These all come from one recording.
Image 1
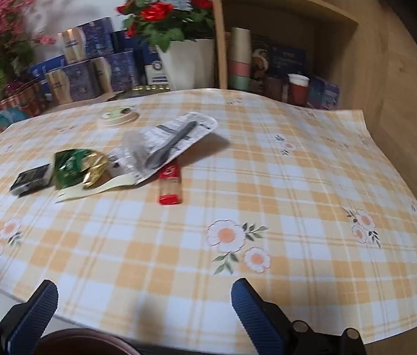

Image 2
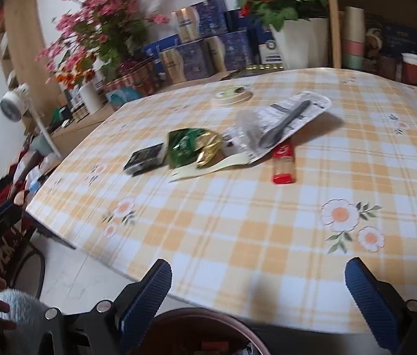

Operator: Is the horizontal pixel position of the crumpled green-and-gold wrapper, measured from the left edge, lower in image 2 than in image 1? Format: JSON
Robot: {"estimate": "no"}
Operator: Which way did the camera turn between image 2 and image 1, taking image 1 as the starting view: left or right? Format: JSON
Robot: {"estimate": "left"}
